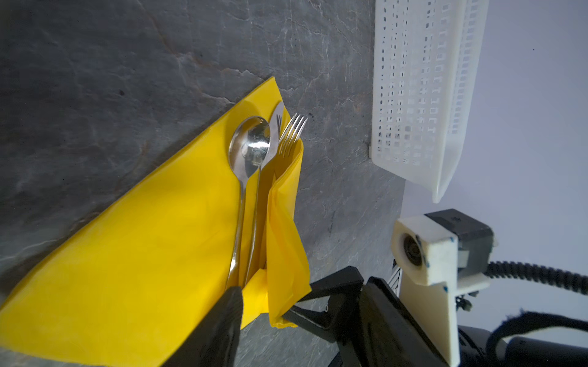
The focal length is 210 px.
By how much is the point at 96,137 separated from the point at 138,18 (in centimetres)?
6.1

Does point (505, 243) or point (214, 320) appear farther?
point (505, 243)

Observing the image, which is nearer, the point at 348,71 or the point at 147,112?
the point at 147,112

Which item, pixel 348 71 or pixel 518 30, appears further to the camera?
pixel 518 30

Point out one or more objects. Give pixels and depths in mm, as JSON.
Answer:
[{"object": "fork", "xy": [293, 130], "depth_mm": 201}, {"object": "spoon", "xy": [249, 149], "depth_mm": 151}, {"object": "napkin", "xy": [152, 254], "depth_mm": 126}, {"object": "white perforated basket", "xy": [423, 95], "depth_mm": 245}]

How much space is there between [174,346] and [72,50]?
172mm

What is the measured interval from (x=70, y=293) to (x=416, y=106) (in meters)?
0.331

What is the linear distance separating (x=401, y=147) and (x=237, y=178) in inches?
9.08

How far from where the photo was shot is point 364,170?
1.112 feet

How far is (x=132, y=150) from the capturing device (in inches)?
4.47

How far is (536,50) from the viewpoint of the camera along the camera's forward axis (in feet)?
1.223

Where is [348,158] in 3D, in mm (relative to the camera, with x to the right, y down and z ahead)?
(72, -29, 291)

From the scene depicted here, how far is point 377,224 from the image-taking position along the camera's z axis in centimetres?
43.1

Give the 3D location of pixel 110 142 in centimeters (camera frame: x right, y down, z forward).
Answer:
(-9.7, -1.8, 10.7)

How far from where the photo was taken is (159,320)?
134 millimetres

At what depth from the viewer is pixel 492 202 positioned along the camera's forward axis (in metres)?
0.454

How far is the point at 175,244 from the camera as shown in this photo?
0.443 feet

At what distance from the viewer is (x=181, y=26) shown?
0.398 ft
